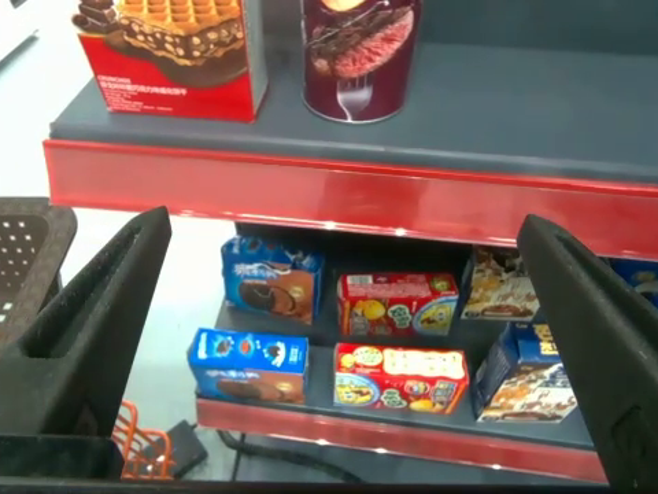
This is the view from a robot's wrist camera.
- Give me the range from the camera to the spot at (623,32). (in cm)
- 35.6 centimeters
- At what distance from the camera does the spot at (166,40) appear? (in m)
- 0.238 meters
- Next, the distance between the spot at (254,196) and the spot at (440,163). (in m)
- 0.108 meters
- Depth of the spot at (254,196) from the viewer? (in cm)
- 26.4 centimeters
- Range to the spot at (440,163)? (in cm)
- 25.5 centimeters
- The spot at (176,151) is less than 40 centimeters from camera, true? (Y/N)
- Y
